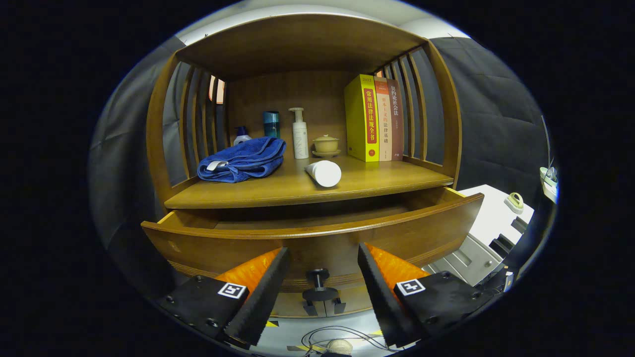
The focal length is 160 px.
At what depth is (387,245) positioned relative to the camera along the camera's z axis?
0.150 metres

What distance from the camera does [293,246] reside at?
0.451 feet

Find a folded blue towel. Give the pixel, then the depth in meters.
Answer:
[243, 159], 0.292 meters

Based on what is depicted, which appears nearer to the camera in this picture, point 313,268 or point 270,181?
point 313,268

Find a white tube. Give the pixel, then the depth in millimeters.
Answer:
[324, 173], 228 millimeters

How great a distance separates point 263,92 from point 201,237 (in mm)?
553

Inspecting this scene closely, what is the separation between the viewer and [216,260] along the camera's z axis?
139 mm

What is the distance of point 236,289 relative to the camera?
0.208 ft

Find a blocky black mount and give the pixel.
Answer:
(201,303)

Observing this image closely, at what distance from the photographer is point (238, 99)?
449 mm

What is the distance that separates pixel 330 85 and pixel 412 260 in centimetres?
61.8

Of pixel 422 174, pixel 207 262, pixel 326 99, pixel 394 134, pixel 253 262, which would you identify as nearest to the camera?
pixel 253 262

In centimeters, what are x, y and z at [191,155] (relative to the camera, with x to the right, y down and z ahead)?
(-31.5, -8.1, 29.1)

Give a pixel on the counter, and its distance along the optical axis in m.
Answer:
[387,180], 0.258 m

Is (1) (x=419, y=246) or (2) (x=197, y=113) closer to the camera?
(1) (x=419, y=246)

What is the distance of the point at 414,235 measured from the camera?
0.151m

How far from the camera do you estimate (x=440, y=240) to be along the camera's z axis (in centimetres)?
16.3

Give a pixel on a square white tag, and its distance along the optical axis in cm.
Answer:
(232, 290), 6.1 cm

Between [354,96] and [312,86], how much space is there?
0.183 metres

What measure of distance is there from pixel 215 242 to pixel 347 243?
0.441ft

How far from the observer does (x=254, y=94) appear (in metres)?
0.453

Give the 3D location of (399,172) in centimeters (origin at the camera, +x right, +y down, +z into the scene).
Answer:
(15.6, -2.9, 30.3)
